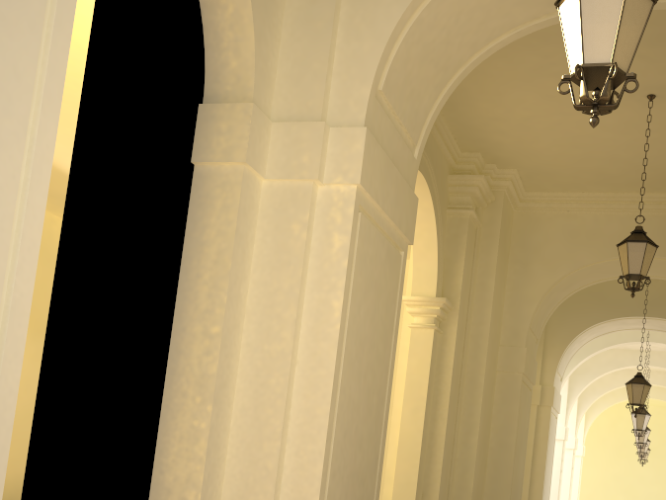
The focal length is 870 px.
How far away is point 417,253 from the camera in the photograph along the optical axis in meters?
12.8

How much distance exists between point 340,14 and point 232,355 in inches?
106

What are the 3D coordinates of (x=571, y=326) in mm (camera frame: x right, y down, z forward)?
(5144, 1608, 18431)

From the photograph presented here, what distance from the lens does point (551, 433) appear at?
18.4 metres

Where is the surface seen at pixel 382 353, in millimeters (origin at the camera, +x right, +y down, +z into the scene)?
(408, 843, 7123)

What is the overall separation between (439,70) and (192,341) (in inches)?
125

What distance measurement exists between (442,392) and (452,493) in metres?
1.64

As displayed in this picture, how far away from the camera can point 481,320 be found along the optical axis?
13538 mm

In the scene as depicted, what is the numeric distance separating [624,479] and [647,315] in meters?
22.3

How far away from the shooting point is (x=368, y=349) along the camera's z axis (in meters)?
6.77

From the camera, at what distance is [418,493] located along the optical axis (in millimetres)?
12091

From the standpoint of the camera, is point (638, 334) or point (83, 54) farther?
point (638, 334)

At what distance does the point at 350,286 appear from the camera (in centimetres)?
642

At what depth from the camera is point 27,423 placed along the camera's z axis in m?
19.5

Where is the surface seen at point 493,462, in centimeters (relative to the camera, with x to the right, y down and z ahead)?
(263, 346, 1377)

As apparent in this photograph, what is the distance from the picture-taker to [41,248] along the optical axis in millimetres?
20126

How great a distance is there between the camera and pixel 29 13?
3328 millimetres

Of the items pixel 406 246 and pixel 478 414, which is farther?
pixel 478 414

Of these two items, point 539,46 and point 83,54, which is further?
point 83,54

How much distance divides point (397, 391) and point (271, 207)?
22.7ft

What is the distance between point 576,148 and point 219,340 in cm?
828

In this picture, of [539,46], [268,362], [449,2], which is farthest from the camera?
[539,46]

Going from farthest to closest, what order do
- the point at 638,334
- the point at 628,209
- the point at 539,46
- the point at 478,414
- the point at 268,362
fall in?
the point at 638,334
the point at 628,209
the point at 478,414
the point at 539,46
the point at 268,362
